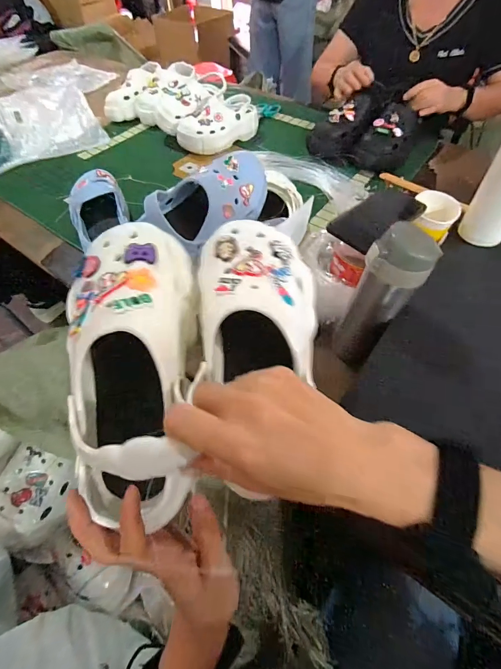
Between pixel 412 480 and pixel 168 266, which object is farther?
pixel 168 266

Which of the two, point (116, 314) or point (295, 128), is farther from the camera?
point (295, 128)

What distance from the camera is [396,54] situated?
0.964 meters

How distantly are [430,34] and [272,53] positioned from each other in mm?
1093

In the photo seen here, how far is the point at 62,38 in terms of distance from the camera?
1.428 meters

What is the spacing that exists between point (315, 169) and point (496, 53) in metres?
0.575

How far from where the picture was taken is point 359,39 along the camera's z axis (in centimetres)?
99.9

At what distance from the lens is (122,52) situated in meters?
1.561

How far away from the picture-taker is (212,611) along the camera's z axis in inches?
10.26

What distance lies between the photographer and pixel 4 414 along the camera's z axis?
49.2 cm

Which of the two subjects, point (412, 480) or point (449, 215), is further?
point (449, 215)

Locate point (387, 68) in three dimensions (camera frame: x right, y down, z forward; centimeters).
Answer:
(40.6, -79.4, 99.4)

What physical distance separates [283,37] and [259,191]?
1.669 meters

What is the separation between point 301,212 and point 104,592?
64.4 centimetres

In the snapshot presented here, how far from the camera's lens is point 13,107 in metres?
0.877

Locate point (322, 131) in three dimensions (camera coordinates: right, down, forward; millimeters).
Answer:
(187, -530, 869)

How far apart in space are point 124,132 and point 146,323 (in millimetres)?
971

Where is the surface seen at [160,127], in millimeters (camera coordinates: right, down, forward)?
(-248, -574, 904)

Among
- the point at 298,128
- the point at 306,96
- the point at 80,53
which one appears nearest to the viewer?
the point at 298,128

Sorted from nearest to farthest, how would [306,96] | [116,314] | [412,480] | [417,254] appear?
[412,480] → [116,314] → [417,254] → [306,96]

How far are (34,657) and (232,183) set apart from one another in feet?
2.163

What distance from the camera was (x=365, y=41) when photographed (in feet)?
3.257

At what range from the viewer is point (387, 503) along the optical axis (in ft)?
0.639
